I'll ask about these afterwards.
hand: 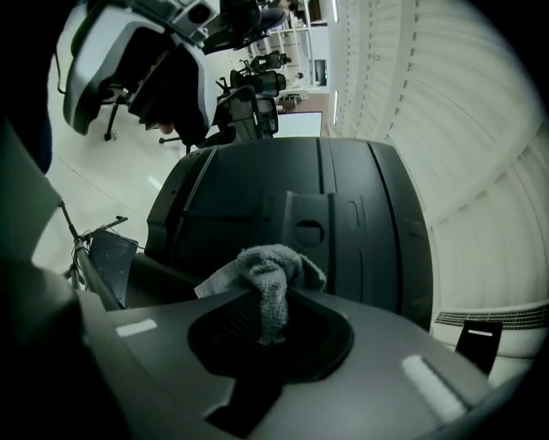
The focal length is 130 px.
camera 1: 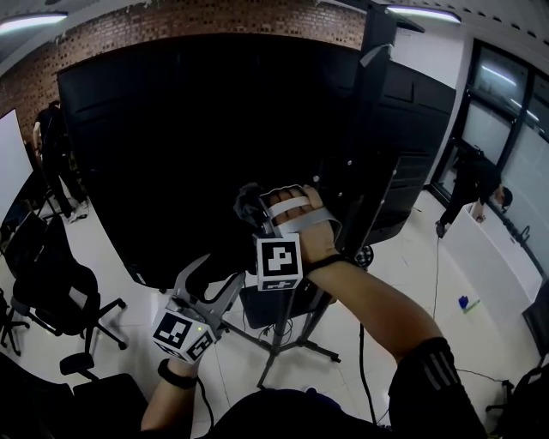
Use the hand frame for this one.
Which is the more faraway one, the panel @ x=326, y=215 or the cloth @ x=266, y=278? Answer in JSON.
{"estimate": "panel"}
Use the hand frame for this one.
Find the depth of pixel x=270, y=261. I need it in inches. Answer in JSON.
{"estimate_in": 3.1}
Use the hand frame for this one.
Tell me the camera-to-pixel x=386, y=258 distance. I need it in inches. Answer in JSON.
{"estimate_in": 6.7}
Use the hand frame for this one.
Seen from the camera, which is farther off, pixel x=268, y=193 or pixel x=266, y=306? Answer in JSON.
{"estimate": "pixel x=268, y=193"}
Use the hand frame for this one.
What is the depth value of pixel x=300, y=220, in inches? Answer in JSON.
{"estimate_in": 5.1}
